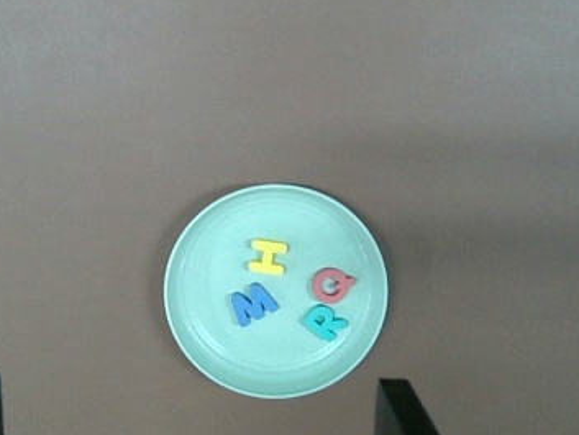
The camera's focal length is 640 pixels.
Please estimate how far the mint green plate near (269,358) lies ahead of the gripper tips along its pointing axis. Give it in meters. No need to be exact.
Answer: 0.42
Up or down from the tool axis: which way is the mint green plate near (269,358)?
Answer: down
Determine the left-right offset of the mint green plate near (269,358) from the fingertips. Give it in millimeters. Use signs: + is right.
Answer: 47
